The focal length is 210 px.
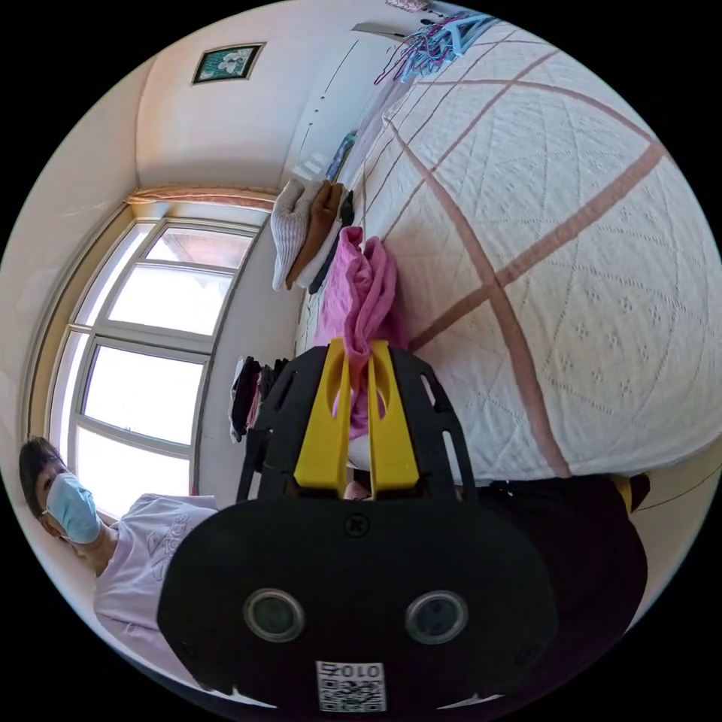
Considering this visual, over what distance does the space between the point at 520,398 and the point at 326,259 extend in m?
0.654

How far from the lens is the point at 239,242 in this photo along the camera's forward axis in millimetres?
1674

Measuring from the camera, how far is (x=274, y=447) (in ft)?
0.221

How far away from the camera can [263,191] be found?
4.673 feet

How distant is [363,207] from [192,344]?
1.431m

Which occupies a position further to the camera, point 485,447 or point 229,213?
point 229,213

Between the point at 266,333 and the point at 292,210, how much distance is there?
890mm

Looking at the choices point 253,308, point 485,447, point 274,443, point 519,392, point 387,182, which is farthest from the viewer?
point 253,308

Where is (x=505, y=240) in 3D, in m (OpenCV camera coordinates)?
(0.093, -0.082, 0.101)

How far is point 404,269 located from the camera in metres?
0.210

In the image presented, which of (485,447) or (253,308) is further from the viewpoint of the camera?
(253,308)

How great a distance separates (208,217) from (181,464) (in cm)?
228.2

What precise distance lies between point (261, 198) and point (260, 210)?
0.149m

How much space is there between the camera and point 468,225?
5.05 inches

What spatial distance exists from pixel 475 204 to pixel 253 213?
2.286 meters

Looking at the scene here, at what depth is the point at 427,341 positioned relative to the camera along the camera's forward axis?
16.8 centimetres

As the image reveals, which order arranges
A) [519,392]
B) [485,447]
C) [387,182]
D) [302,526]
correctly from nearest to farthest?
[302,526] < [519,392] < [485,447] < [387,182]

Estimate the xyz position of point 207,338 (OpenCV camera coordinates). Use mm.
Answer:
(-1074, -209, 1232)

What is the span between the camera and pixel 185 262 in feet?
4.285

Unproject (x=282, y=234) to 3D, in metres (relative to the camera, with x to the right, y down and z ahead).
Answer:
(-0.221, -0.378, 0.498)

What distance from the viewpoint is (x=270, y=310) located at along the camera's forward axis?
1.295m

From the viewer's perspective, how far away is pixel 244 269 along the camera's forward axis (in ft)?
4.397

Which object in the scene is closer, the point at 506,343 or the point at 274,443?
the point at 274,443
